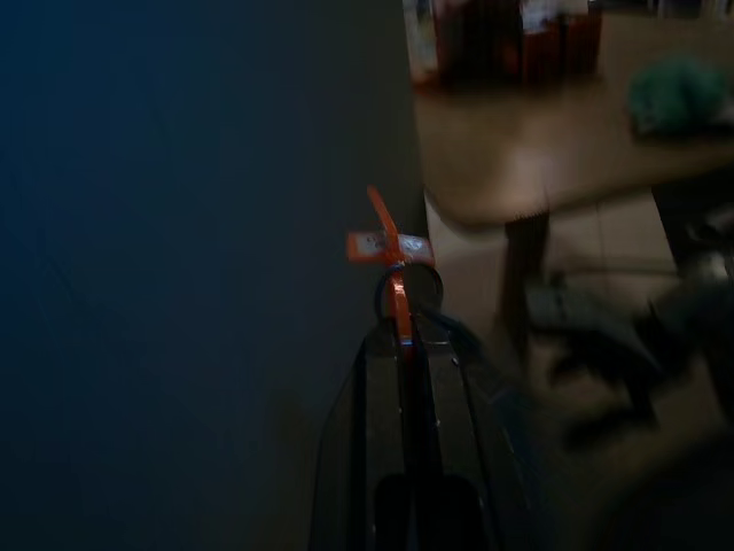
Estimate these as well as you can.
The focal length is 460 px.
**Does the gap between the lens and the point at (384, 338) exceed 40 mm? (Y/N)**
Y.

**Does the gap between the lens and the point at (493, 424) exceed 180 mm? (Y/N)**
N.

**Does the gap between the lens and the point at (632, 348) exceed 400 mm? (Y/N)**
N.

